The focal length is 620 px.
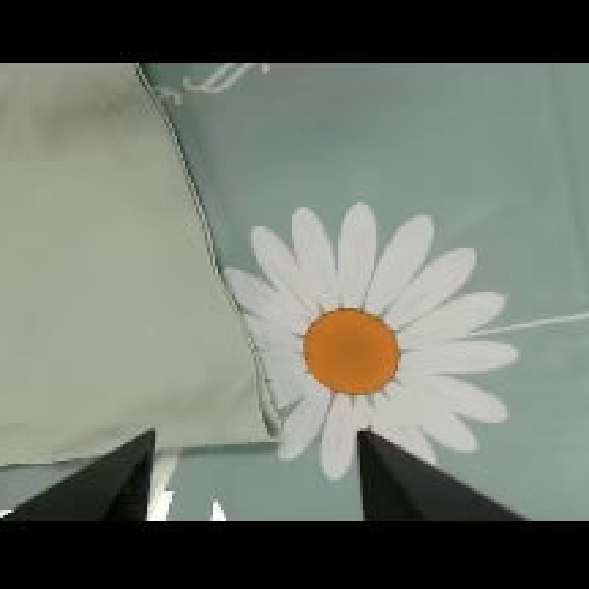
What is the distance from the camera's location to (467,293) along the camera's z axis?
9.51 inches

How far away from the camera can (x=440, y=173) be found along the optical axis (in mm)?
231

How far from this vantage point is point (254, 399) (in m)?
0.273

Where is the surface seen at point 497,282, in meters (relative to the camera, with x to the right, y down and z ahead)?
(0.075, -0.004, 0.238)

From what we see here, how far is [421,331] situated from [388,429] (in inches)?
1.84

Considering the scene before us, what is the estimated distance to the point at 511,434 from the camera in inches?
10.02

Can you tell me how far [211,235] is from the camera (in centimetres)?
25.7

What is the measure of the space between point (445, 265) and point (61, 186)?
163 mm

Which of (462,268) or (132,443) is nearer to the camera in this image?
(132,443)

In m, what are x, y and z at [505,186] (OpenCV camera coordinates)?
(0.074, -0.038, 0.228)

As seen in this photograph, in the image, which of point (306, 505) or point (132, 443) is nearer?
point (132, 443)

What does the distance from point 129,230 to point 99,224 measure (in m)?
0.014

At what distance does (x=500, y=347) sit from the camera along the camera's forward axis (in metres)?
0.245

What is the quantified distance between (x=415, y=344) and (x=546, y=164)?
3.13 inches

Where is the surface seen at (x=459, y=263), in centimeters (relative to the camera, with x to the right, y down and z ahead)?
(6.1, -1.2, 23.9)

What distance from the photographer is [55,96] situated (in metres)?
0.255

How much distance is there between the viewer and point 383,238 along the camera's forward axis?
24.3 centimetres

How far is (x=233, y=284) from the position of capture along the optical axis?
0.261 m

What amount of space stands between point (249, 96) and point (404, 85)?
0.186 feet

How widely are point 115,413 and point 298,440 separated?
8.9 centimetres

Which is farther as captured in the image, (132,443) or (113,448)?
(113,448)
